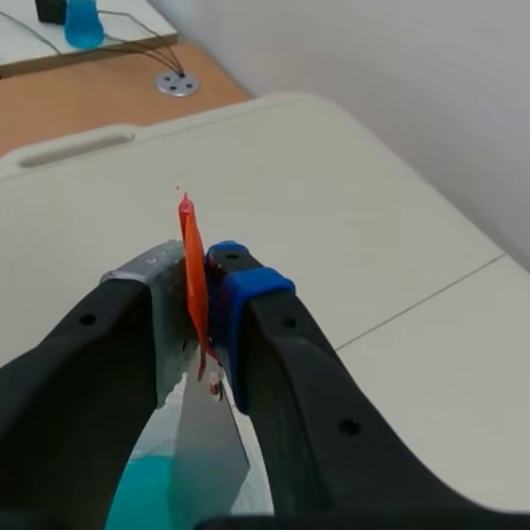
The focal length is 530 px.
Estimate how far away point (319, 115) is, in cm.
53.3
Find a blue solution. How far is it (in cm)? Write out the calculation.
Position in the image: (84, 32)
Edge pixels: (66, 20), (99, 20)
Size in the image = 99 - 66 = 33 px
True size ≈ 5.6 cm
Distance = focal length * true size / size in the image = 530 * 5.6 / 33 = 89.9 cm
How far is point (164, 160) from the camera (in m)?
0.455
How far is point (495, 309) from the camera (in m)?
0.404
